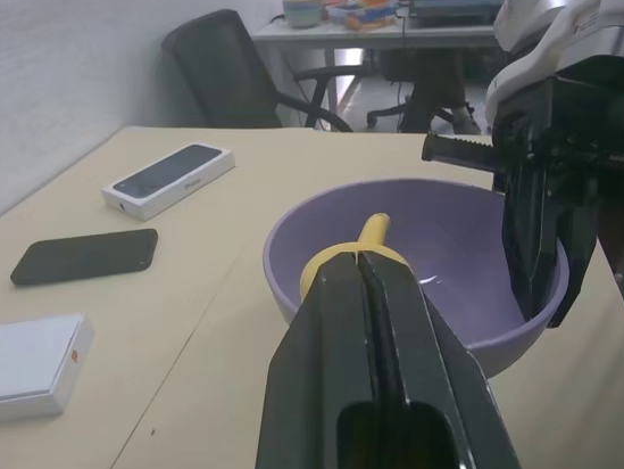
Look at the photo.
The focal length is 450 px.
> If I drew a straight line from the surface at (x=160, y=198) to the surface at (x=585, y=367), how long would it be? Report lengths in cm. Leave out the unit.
50
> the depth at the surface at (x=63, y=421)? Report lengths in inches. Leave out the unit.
13
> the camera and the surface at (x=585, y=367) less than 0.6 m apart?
yes
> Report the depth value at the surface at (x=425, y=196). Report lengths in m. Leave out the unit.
0.25
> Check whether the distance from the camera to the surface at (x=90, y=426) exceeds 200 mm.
yes
